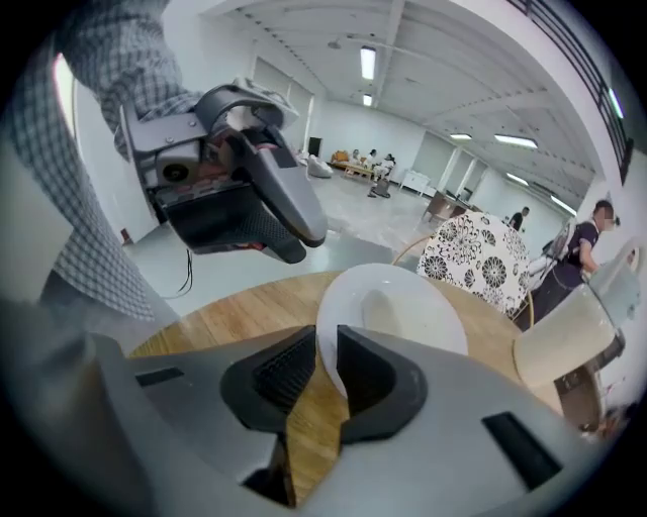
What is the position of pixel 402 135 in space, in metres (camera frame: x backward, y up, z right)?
(-3.984, 3.890, 2.623)

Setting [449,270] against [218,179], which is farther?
[449,270]

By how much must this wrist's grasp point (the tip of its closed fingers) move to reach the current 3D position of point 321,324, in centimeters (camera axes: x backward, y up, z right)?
(-1.6, -0.7, 0.6)

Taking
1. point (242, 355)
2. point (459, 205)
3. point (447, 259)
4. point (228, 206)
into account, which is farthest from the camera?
point (459, 205)

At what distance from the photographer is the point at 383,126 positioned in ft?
12.861

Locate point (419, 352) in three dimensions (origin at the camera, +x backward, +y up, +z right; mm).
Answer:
(-61, -49, 47)

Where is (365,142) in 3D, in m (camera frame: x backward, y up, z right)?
(-4.321, 3.655, 1.392)

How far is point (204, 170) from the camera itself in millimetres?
88

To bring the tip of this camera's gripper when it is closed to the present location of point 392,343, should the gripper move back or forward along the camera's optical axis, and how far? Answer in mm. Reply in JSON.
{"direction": "back", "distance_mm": 32}

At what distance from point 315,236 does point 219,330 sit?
0.102 metres

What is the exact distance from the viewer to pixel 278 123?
3.85 inches

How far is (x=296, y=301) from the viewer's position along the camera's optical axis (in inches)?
5.12

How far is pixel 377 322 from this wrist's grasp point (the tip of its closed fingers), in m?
0.067

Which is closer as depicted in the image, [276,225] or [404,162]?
[276,225]

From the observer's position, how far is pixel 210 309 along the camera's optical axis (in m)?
0.107

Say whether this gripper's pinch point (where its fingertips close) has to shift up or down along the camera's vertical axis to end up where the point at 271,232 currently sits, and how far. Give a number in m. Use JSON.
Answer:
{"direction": "up", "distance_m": 0.070}

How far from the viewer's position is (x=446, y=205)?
3.058m

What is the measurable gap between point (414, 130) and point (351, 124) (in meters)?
2.136

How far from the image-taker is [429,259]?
0.445 meters

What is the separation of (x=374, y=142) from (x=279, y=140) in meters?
5.769

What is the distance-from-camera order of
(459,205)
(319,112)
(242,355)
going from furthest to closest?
(319,112) > (459,205) > (242,355)

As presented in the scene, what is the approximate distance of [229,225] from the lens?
4.18 inches

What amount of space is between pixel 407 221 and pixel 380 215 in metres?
0.637

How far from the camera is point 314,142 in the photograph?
4.120 meters

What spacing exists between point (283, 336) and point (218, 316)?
0.061 m

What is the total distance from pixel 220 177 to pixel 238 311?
107 mm
